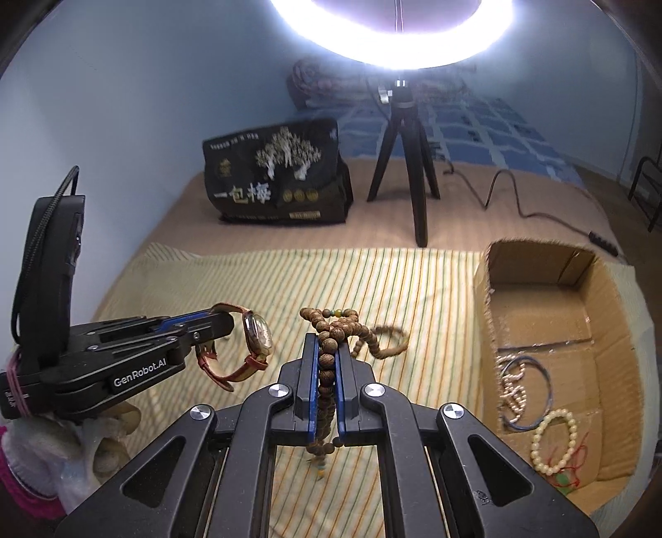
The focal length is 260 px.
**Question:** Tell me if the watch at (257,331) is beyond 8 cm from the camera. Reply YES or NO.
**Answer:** YES

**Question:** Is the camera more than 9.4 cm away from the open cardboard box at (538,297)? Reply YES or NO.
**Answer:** YES

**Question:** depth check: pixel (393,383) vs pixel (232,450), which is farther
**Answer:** pixel (393,383)

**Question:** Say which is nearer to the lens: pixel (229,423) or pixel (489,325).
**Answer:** pixel (229,423)

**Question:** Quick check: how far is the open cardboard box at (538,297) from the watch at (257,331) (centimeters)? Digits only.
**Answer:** 28.2

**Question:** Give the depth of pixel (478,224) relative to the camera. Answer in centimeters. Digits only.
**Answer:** 30.9

